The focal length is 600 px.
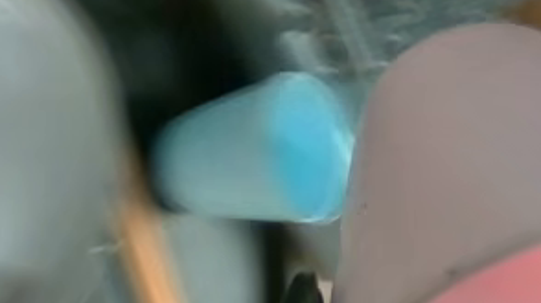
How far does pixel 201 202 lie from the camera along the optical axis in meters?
0.327

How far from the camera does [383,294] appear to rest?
0.071 metres

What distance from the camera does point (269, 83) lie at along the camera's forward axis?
0.297 metres

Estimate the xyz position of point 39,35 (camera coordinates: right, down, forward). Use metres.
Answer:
(-0.105, -0.054, 0.284)

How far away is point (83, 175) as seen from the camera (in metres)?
0.292

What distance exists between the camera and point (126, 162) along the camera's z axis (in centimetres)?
32.6

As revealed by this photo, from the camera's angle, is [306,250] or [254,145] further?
[306,250]

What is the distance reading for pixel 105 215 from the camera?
0.956 feet

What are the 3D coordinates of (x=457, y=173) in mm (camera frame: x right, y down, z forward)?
(26, 3, 80)

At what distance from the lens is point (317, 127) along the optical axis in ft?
1.115

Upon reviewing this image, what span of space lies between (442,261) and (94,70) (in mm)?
253

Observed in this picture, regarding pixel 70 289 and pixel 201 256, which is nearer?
pixel 70 289

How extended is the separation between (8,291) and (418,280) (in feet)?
0.796

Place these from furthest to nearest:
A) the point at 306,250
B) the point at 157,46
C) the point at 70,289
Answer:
the point at 306,250 → the point at 157,46 → the point at 70,289

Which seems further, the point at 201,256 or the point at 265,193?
the point at 201,256

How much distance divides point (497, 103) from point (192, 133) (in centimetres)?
24.0

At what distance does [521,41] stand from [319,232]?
323 millimetres

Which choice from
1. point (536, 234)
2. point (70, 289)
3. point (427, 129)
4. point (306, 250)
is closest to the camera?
point (536, 234)

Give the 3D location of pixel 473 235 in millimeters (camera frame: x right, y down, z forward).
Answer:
(23, 10, 67)

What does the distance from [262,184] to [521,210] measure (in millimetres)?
221

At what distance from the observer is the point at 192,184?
32.1 cm

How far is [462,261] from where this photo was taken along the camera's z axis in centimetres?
6.4

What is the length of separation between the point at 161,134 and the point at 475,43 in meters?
0.242
